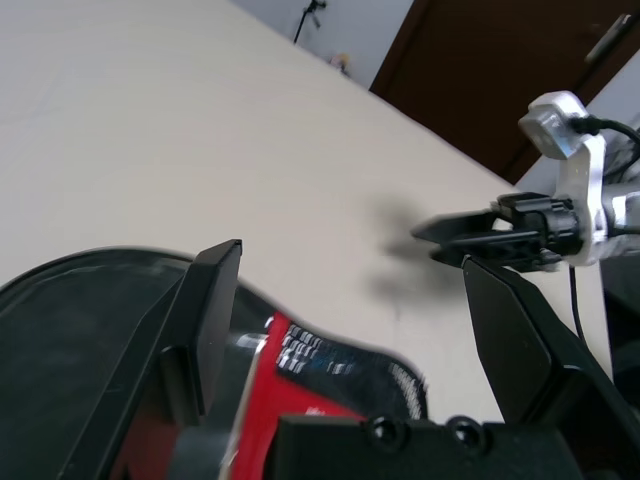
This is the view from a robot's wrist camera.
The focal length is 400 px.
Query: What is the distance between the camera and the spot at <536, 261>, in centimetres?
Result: 31.1 cm
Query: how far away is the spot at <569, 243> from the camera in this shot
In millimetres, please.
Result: 304 mm
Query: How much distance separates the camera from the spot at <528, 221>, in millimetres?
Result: 305 mm
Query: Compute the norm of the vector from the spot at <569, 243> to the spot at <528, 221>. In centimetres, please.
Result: 3.6 cm
